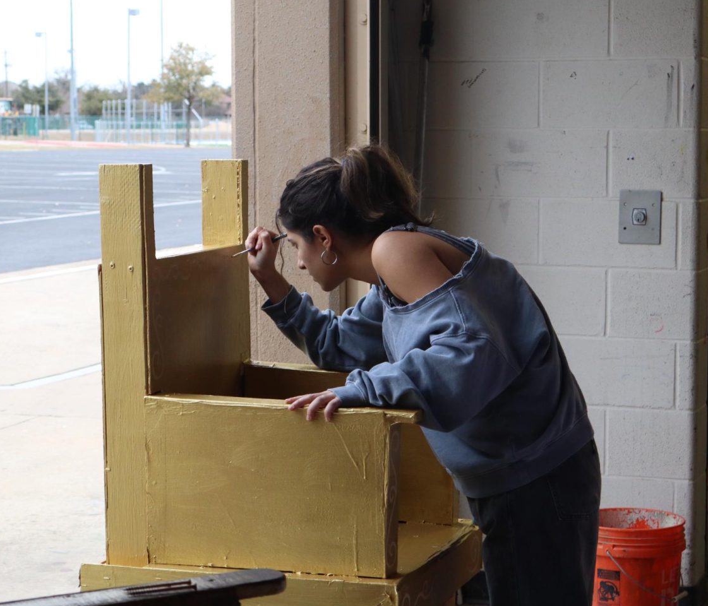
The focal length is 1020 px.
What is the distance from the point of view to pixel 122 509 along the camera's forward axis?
1896 millimetres

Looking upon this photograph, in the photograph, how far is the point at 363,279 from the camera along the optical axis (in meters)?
2.11

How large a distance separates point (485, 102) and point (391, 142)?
339 mm

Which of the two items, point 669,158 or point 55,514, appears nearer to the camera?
point 669,158

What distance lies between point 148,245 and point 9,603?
3.34 feet

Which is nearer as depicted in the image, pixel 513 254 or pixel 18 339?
pixel 513 254

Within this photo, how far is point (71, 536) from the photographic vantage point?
428cm

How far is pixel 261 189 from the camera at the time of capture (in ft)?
10.2

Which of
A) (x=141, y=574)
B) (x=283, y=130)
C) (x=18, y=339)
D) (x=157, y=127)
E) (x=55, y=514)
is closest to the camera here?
(x=141, y=574)

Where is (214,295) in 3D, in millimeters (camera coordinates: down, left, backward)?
(-16, 298, -2183)

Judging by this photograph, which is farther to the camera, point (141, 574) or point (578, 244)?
point (578, 244)

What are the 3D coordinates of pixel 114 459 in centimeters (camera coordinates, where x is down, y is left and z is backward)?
(29, 44, -189)

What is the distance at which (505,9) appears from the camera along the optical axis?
3.25m

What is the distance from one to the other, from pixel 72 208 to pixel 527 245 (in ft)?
47.9

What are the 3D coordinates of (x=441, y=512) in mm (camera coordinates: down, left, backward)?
(457, -191, -2231)

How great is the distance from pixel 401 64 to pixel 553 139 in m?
0.55

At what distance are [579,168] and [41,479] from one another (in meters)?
3.06

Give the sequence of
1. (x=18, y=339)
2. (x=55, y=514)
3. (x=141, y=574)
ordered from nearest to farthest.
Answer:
(x=141, y=574)
(x=55, y=514)
(x=18, y=339)

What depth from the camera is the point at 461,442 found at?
2.00m

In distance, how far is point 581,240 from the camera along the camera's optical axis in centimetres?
330

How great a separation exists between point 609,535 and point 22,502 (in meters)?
2.78

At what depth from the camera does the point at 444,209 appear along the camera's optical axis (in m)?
3.39

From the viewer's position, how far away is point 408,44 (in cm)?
332
